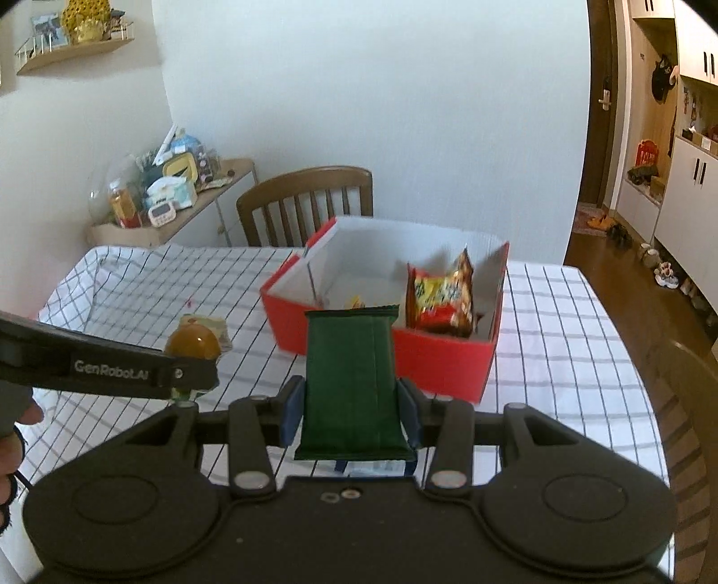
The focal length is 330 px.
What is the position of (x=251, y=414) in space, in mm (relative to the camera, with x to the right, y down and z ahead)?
(-27, 30, 85)

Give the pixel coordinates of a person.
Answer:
(9, 453)

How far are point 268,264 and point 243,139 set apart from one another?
797 millimetres

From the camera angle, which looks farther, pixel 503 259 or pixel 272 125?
pixel 272 125

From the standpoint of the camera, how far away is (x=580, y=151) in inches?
35.74

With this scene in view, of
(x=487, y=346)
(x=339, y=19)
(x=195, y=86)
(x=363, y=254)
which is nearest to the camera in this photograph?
(x=487, y=346)

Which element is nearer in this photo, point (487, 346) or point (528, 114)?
point (487, 346)

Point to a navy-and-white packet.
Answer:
[373, 470]

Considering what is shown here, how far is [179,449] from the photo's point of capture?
6.4cm

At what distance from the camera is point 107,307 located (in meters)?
0.593

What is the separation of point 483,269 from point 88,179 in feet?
3.583

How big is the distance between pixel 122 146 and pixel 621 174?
3321mm

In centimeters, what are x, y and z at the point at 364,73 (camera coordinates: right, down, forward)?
(3.8, -76.9, 91.3)

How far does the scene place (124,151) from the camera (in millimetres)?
876

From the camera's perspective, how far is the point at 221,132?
3.677 feet

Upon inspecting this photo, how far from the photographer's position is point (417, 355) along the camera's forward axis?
33.5cm

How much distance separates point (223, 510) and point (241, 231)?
119.5 centimetres

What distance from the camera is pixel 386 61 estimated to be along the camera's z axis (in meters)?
0.872

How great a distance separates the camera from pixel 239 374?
430 mm
